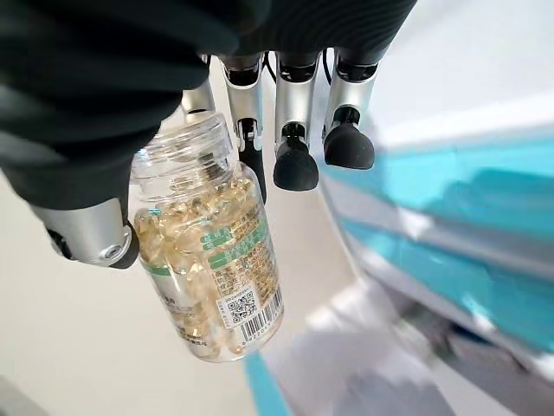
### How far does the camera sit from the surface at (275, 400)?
24.0 cm

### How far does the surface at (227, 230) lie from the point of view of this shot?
9.7 cm

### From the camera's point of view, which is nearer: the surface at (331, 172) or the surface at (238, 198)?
the surface at (238, 198)

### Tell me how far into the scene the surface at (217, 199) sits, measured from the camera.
9.7 cm

